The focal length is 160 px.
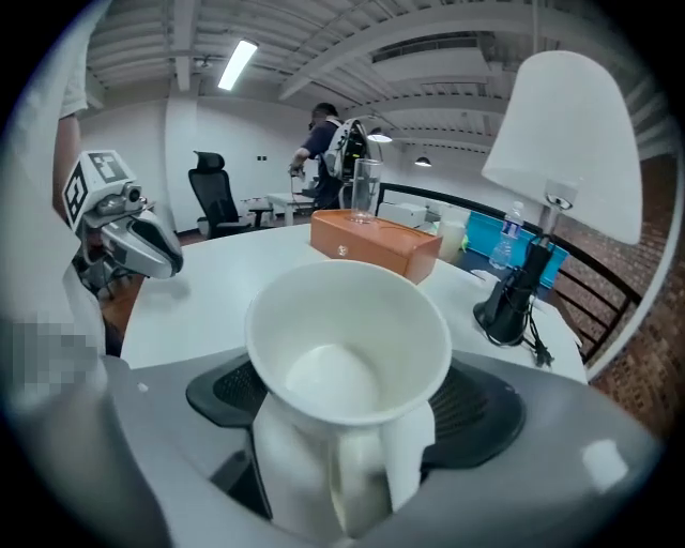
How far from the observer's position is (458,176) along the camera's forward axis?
3.956m

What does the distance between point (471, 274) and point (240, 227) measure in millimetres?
1212

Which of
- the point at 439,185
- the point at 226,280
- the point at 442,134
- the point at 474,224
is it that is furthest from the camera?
the point at 439,185

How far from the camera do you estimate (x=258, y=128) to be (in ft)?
8.414

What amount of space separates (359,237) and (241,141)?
13.098 feet

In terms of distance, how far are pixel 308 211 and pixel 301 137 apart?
11.386 feet

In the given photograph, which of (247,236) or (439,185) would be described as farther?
(439,185)

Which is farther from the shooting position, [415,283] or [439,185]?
[439,185]

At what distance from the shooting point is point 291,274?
88 millimetres

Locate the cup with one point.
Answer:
(348,343)

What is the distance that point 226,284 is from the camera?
22.1 centimetres

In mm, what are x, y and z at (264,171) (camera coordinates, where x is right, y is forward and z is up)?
(-1792, 3088, 2157)

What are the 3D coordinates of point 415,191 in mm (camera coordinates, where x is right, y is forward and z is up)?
(731, 1510, 801)

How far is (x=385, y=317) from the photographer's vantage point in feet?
0.314

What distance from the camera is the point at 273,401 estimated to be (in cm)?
10.3

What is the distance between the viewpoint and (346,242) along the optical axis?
28.6 centimetres

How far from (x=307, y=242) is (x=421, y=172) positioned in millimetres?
6122

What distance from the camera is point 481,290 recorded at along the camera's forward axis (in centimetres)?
28.4
